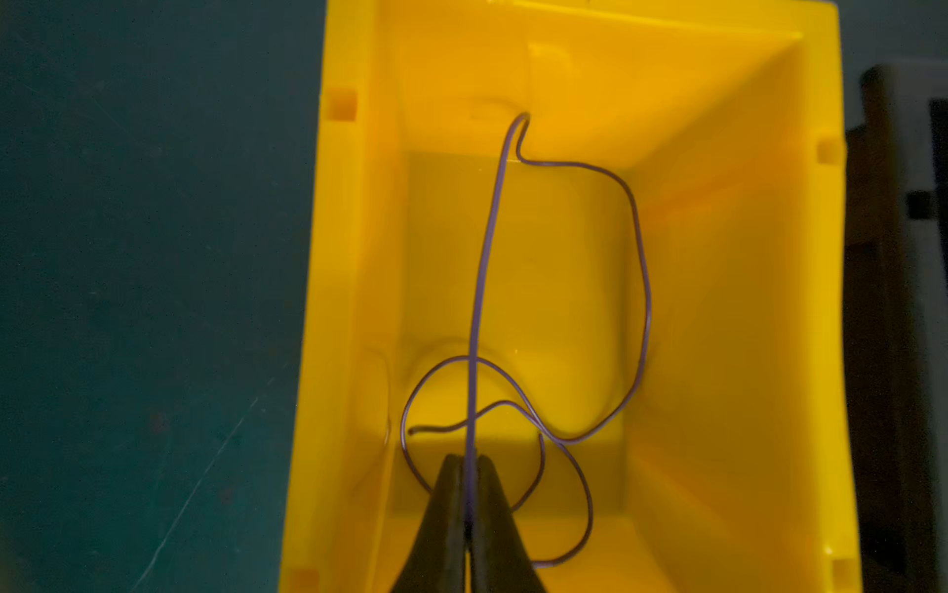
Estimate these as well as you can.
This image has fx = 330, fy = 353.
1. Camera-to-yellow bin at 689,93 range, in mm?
97
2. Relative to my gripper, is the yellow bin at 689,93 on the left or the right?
right
